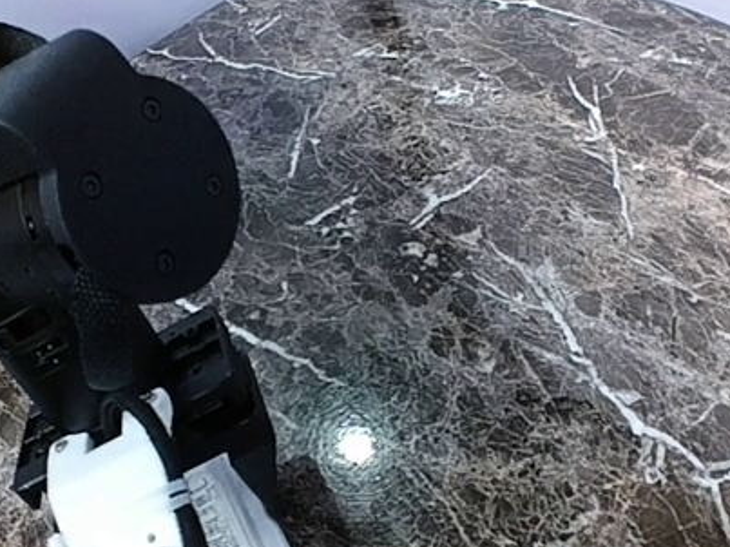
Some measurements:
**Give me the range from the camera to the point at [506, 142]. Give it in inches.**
about 16.6 in

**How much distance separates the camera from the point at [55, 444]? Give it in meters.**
about 0.201 m

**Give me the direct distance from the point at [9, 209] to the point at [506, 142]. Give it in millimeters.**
about 351 mm

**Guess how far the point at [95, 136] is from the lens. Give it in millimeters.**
about 126 mm

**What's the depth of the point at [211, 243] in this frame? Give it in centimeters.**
about 15.4 cm

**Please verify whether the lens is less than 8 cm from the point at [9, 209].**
no

